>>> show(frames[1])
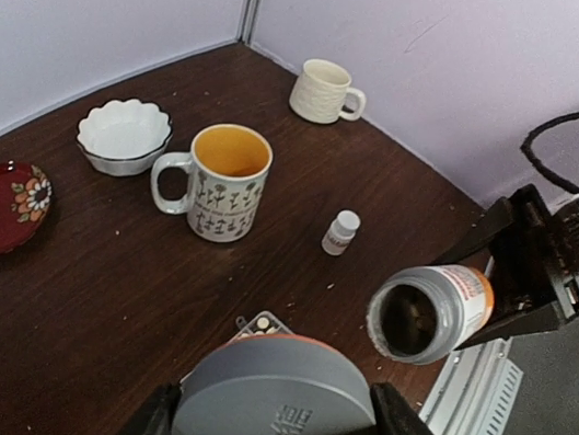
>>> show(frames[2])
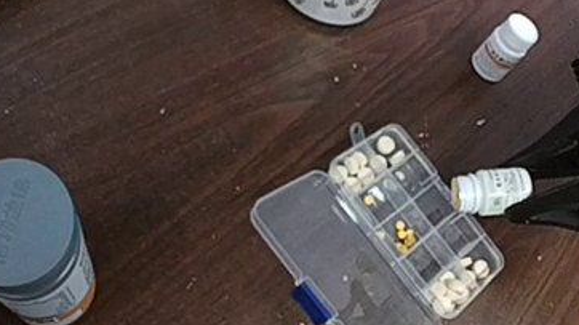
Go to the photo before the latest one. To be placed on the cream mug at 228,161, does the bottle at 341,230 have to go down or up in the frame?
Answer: up
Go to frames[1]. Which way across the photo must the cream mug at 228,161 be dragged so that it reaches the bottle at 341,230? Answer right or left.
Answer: right
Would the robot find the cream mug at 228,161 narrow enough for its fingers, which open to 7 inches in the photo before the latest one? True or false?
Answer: True
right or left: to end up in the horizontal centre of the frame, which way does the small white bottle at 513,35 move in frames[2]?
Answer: left
